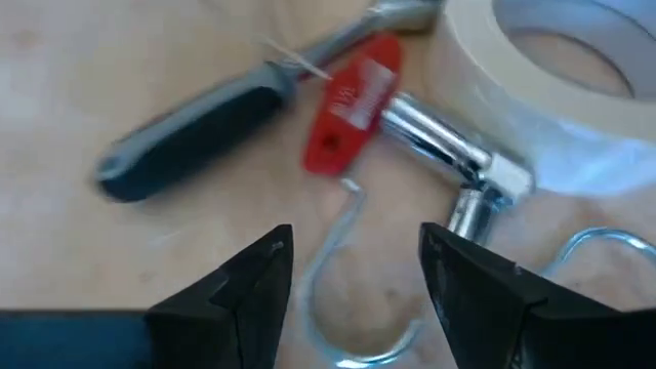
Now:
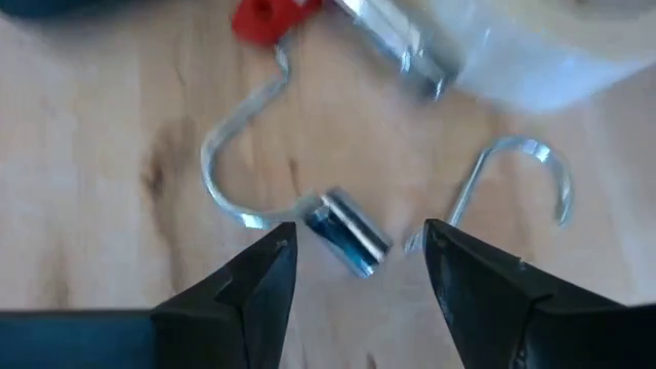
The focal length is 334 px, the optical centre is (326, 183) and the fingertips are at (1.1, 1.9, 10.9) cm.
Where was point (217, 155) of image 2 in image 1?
[313, 297]
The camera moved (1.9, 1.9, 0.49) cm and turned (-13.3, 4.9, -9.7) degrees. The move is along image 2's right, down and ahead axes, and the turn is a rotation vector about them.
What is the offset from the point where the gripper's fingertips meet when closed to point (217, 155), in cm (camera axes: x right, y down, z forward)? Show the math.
Same point in image 1: (313, 297)
Lens distortion: small
Without the rotation = (313, 297) rotated by (13.3, -4.9, 9.7) degrees = (274, 210)
Disparity in x = 274 - 217 = 57 px
Pixels from centre = 274 - 326 = -52 px
Depth = (focal length * move right - pixels from centre * move ahead) / disparity = (334 * 1.9 - (-52) * 0.49) / 57 = (634.6 - (-25.48)) / 57 = 660.08 / 57 = 11.6 cm
Right of the camera = (x - centre x) * depth / focal length = (217 - 326) * 11.6 / 334 = -3.8 cm
Down from the camera = (y - centre y) * depth / focal length = (155 - 183) * 11.6 / 334 = -1.0 cm
From the fingertips = (right, down, depth) - fingertips = (-3.8, -1.0, 11.6) - (1.1, 1.9, 10.9) = (-4.9, -2.9, 0.7) cm
Is that point where the fingertips would close? no
